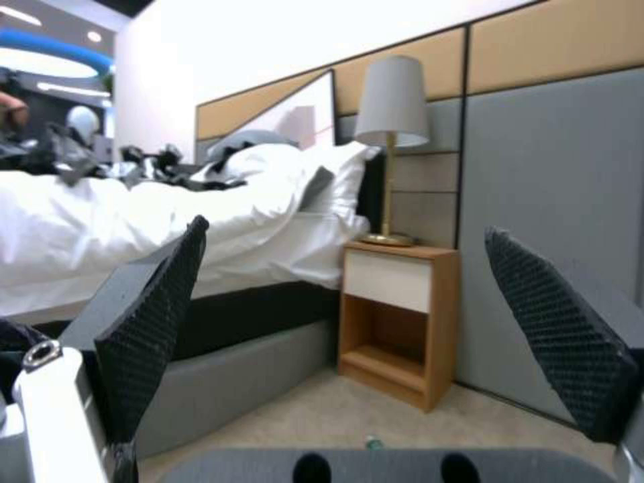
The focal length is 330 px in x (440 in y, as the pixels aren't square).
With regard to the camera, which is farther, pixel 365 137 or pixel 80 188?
pixel 365 137

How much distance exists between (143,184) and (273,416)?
25.71 inches

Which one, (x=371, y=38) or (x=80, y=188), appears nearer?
(x=80, y=188)

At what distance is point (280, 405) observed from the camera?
43.83 inches

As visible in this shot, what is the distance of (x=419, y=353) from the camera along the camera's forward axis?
1380 millimetres

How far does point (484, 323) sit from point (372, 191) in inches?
25.42

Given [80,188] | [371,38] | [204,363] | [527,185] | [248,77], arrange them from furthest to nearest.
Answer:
1. [248,77]
2. [371,38]
3. [527,185]
4. [204,363]
5. [80,188]

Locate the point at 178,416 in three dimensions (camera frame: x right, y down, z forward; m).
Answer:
(-0.386, 0.351, 0.881)

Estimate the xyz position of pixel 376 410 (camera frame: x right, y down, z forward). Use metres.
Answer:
(0.185, 0.431, 1.126)

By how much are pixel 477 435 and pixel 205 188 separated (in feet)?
3.336

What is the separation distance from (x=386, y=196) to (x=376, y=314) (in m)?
0.419

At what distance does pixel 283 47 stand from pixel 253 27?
33.9 cm

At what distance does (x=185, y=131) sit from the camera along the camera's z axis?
8.997 feet

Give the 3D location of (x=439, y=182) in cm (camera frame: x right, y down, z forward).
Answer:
(48.9, -19.0, 136.0)

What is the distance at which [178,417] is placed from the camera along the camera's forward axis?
879 mm

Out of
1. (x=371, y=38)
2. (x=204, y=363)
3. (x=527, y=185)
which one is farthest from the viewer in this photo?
(x=371, y=38)

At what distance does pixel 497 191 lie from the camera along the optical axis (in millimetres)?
1224

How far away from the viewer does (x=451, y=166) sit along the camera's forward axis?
4.352 ft

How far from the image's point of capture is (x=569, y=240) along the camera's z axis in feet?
3.556

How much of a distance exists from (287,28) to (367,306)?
4.441 ft

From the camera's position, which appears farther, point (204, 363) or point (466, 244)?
point (466, 244)

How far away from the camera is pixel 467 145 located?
129.5cm

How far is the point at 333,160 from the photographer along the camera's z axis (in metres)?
1.466
